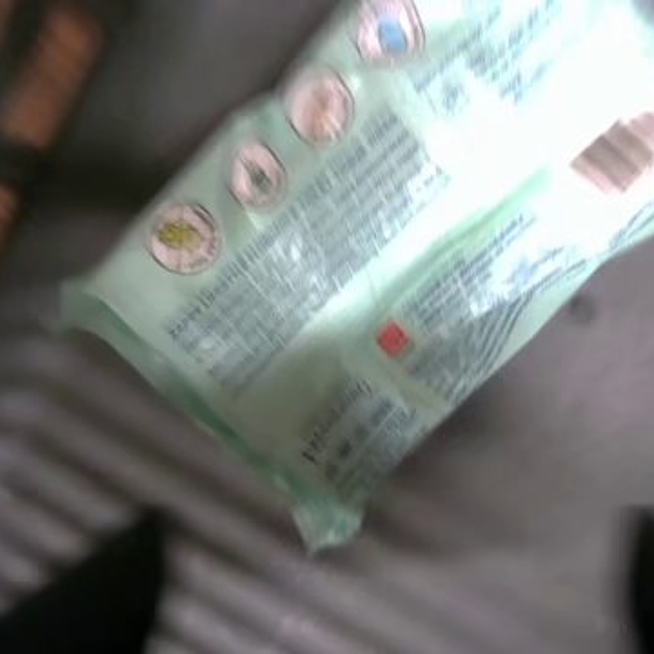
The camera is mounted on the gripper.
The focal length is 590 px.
What's the distance between the gripper's fingertips and the green packet located at (485,137)? [inches] Tell me briefly. roughly 3.2 inches
